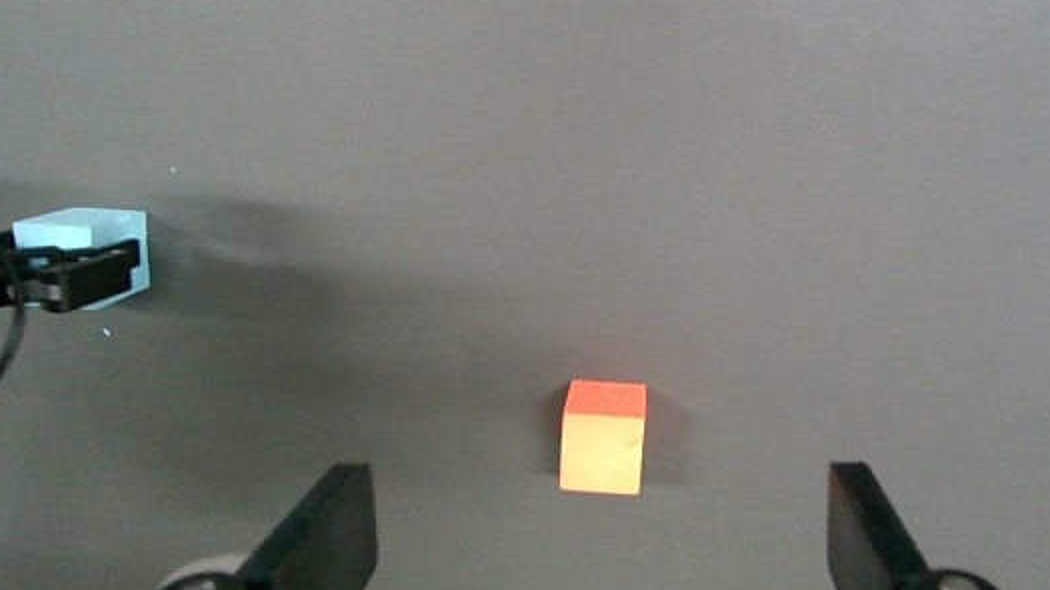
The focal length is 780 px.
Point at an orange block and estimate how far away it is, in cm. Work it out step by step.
Location: (607, 435)
Opposite edges: (598, 492), (606, 380)
Apparent span = √((606 − 598)² + (492 − 380)²) = 112 px
Actual span ≈ 8.5 cm
Distance = focal length × actual span ÷ apparent span = 780 × 8.5 ÷ 112 = 59.2 cm
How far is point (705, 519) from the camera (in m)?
0.649
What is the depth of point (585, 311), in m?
0.615
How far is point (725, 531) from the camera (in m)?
0.650
